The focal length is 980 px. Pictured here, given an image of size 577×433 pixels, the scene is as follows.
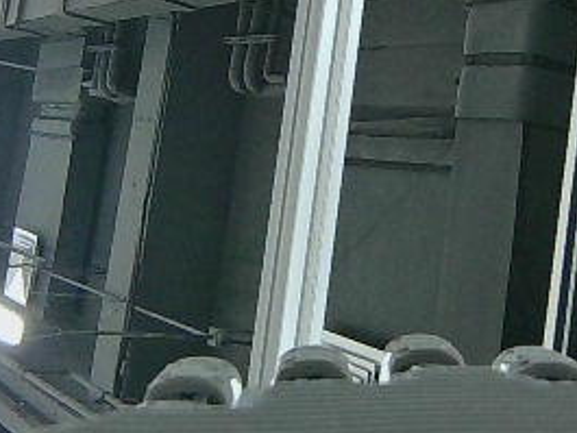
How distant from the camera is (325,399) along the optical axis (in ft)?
0.396

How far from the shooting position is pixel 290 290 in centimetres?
111.2

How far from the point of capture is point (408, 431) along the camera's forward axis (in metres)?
0.110

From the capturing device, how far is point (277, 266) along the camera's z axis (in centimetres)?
111.9
